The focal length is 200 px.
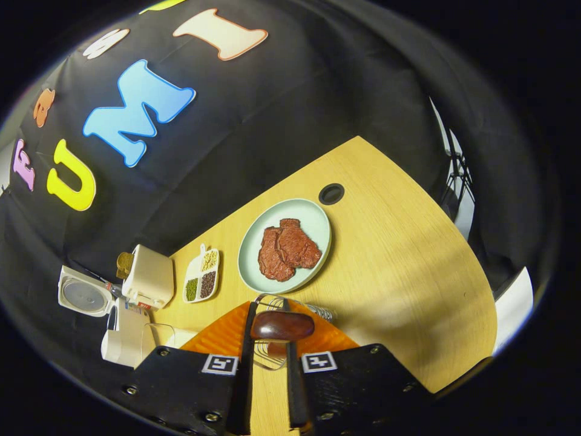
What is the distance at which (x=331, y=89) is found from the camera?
0.425 meters

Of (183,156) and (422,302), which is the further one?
(183,156)

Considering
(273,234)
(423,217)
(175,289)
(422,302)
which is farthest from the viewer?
(175,289)

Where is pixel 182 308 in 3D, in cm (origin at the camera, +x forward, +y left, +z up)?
(43.7, 29.7, -29.2)

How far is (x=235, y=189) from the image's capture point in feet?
2.013

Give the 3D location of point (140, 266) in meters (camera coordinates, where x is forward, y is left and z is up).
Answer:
(0.459, 0.458, -0.171)

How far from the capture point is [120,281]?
762 millimetres

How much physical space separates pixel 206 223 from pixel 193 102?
1.603 feet

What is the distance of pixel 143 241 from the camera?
2.234ft

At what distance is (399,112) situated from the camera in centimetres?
42.2

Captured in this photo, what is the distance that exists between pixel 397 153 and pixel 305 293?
1.771ft

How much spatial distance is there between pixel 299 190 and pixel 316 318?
355mm

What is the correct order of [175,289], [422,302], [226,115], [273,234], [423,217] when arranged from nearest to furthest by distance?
1. [422,302]
2. [423,217]
3. [273,234]
4. [226,115]
5. [175,289]

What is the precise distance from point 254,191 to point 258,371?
564 mm

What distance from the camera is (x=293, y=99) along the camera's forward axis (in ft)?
1.441

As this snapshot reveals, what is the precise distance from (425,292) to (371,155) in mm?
308

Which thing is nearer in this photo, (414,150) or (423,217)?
(423,217)

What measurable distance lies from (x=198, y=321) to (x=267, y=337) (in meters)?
0.417

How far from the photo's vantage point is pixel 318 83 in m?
0.409

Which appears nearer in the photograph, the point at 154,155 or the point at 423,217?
the point at 423,217

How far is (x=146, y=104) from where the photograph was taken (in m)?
0.356

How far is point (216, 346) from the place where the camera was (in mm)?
73

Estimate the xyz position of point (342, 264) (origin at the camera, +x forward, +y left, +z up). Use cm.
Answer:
(27.9, -8.0, -7.8)
